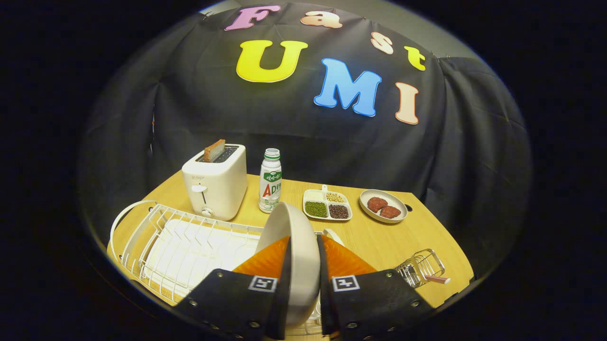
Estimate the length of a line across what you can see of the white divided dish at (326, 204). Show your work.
True size: about 15.7 cm
Opposite edges: (302, 202), (349, 202)
Size in pixels = 349 - 302 = 47 px
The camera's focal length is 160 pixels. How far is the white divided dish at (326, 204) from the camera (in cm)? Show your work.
Depth = focal length * true size / size in pixels = 160 * 15.7 / 47 = 53.4 cm
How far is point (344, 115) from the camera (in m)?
0.682
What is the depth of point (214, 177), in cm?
27.1
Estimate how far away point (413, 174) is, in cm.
84.6
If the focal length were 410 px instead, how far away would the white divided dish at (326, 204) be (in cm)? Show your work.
Depth = focal length * true size / size in pixels = 410 * 15.7 / 47 = 137.0 cm
